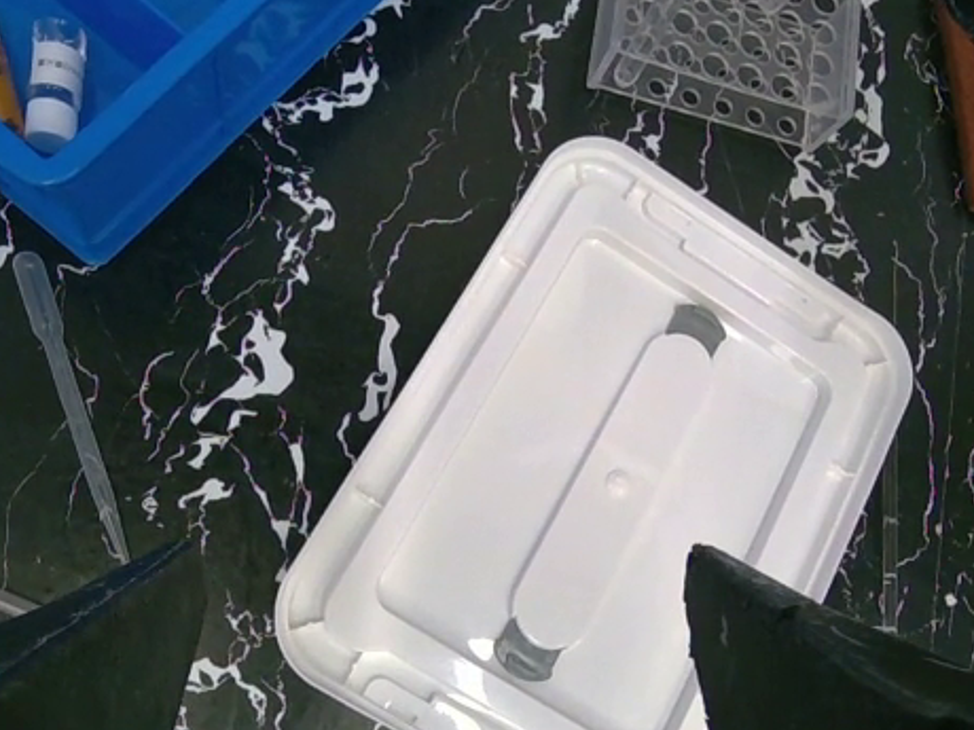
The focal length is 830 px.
Query: Would packing the plastic pipette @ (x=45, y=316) away shrink the tally of items right of the gripper in the camera's view?
Result: no
Query: If I flick the plastic pipette sideways toward whichever left-or-right border of the image is closest, does it go left or right?
Result: left
Query: Suppose a haze effect is added that grows stronger toward the bottom of the picture; which of the white-capped vial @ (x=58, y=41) or the plastic pipette looks hazier?
Result: the plastic pipette
Query: From the middle of the image, which direction, right or left, should a sideways sweep go so that it reaches the border having never met the white-capped vial?
Result: right
